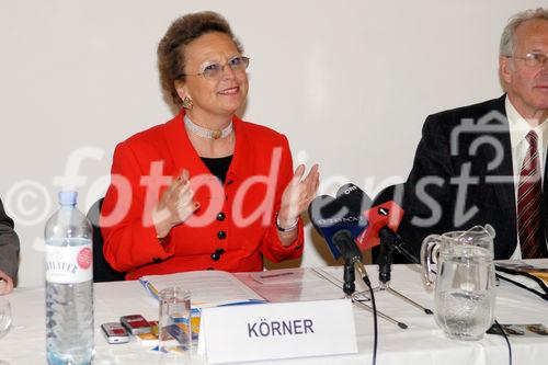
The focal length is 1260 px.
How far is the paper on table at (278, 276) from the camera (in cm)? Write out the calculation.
Edge pixels: (249, 276), (307, 272)
Real span ≈ 13.6 cm
Span in the image = √((307 − 249)² + (276 − 272)²) = 58 px
Depth = focal length × real span ÷ span in the image = 1260 × 13.6 ÷ 58 = 295.4 cm
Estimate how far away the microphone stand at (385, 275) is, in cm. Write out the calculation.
Edge pixels: (384, 226), (432, 314)
Real span ≈ 21.3 cm
Span in the image = √((432 − 384)² + (314 − 226)²) = 100 px
Depth = focal length × real span ÷ span in the image = 1260 × 21.3 ÷ 100 = 268.4 cm
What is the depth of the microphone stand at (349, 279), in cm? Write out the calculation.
Edge pixels: (349, 261), (349, 296)
Real span ≈ 7.1 cm
Span in the image = 296 − 261 = 35 px
Depth = focal length × real span ÷ span in the image = 1260 × 7.1 ÷ 35 = 255.6 cm
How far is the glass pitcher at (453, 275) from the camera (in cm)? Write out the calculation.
Edge pixels: (457, 231), (457, 339)
Real span ≈ 21.3 cm
Span in the image = 339 − 231 = 108 px
Depth = focal length × real span ÷ span in the image = 1260 × 21.3 ÷ 108 = 248.5 cm
